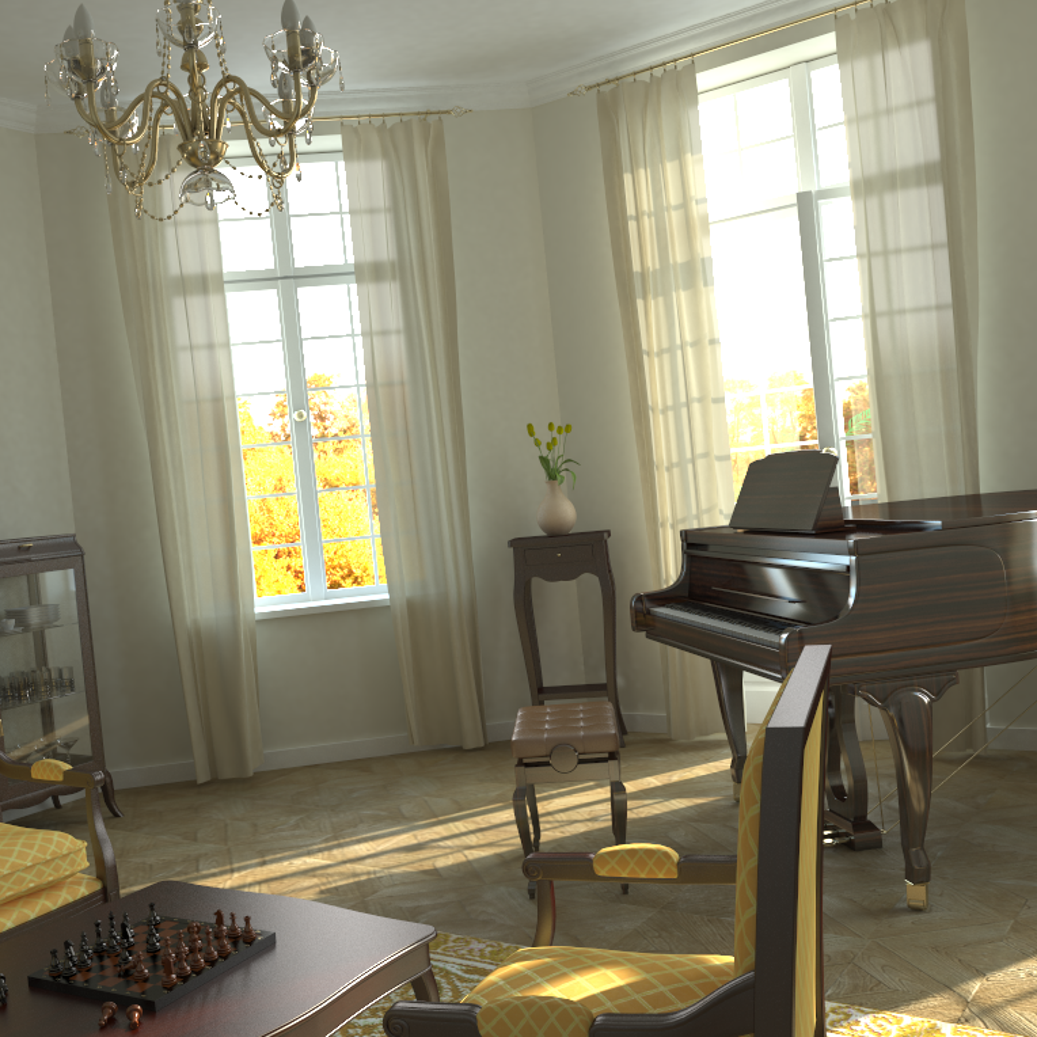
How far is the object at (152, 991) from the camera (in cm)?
251.9
